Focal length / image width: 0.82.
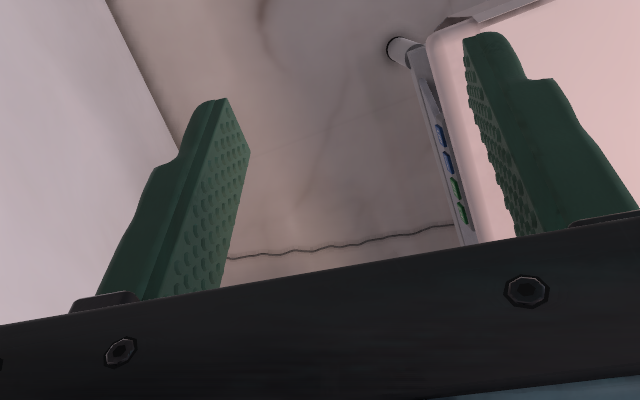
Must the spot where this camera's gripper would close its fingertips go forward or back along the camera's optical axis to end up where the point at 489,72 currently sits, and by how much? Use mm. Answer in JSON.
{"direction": "back", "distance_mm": 30}

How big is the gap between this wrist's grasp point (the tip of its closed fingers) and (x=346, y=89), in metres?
1.274

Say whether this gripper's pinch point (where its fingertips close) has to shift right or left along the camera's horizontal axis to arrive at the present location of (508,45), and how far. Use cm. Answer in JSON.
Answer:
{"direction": "right", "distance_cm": 3.8}

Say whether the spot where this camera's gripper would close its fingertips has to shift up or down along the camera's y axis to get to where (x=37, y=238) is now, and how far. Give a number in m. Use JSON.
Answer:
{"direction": "down", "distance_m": 0.075}

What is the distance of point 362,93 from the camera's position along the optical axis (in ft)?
4.602

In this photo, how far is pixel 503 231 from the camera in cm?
96.6

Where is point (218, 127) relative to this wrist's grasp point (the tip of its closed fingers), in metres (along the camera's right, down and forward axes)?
(-0.035, 0.009, -0.011)

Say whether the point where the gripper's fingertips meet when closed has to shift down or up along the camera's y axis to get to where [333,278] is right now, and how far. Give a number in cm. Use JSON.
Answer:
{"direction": "down", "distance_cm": 3.9}

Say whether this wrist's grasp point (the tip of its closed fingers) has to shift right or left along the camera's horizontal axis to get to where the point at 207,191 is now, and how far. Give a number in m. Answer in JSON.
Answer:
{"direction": "left", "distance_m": 0.034}

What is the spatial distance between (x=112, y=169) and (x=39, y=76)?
0.198m

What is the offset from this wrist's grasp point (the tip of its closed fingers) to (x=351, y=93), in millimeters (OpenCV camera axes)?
(76, -253, 1250)

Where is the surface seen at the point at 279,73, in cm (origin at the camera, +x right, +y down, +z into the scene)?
(-10.4, -32.6, 136.3)

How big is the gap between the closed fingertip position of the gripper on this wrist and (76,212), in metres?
0.698

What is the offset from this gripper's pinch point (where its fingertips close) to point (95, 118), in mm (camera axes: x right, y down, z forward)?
(-406, -116, 787)

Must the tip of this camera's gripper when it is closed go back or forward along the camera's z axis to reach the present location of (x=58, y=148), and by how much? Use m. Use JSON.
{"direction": "forward", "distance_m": 0.617}

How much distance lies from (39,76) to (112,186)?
0.679ft

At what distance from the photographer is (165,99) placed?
4.460ft

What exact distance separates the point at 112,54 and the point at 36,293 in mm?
713

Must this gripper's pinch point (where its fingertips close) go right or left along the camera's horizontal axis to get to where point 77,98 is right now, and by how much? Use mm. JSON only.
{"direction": "left", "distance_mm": 418}

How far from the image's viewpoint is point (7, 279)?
558 millimetres
